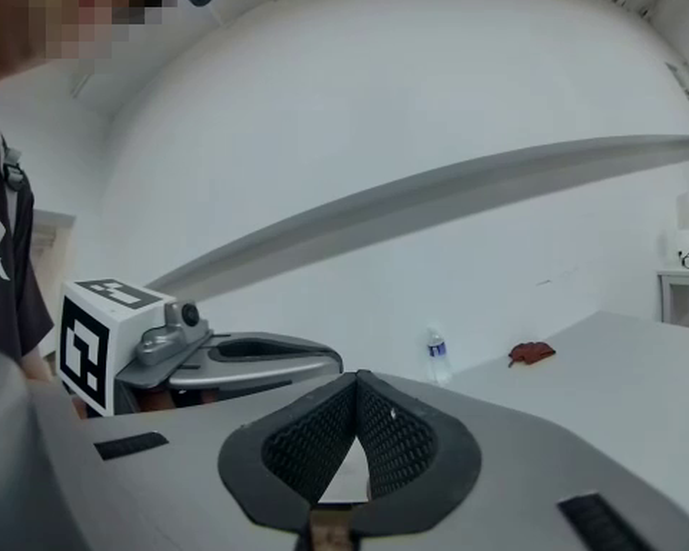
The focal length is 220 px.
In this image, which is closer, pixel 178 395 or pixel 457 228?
pixel 178 395

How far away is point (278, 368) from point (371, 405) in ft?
0.170

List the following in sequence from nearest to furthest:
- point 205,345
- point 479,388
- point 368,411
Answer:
point 368,411, point 205,345, point 479,388

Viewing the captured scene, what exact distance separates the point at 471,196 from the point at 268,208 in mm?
687

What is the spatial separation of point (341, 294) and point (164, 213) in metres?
0.783

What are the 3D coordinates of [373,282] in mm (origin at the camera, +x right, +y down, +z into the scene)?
(98, 25, 732)

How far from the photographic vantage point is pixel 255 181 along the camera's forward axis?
0.633m

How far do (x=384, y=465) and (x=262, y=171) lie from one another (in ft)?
2.445

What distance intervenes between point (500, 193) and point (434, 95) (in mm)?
413

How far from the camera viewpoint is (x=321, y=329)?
0.769 m

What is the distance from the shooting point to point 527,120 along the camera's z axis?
48.7cm

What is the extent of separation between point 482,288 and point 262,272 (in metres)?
0.798

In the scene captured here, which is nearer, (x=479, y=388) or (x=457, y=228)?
(x=479, y=388)

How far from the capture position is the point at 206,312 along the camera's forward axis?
850mm

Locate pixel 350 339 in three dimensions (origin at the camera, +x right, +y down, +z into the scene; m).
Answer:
(0.020, 0.230, 0.754)

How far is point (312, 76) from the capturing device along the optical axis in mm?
592

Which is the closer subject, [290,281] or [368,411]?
[368,411]

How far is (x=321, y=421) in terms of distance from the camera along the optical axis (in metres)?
0.079

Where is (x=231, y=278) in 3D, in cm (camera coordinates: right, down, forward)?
(-45.7, 1.4, 82.0)

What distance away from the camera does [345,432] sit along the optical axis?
0.311 feet

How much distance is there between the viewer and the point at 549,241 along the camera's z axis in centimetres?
62.1

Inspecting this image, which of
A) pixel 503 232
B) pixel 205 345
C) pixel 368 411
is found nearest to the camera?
pixel 368 411

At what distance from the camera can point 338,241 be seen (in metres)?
0.743
